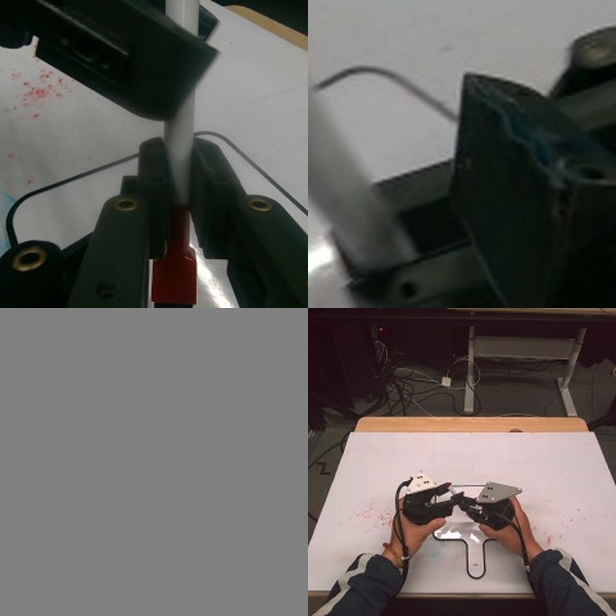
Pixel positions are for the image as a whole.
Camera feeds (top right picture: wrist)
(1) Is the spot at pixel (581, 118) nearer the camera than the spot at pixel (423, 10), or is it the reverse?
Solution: The spot at pixel (581, 118)
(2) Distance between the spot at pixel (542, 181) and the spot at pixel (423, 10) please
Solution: 26.5 centimetres
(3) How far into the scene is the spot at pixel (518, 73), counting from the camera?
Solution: 32.6 centimetres
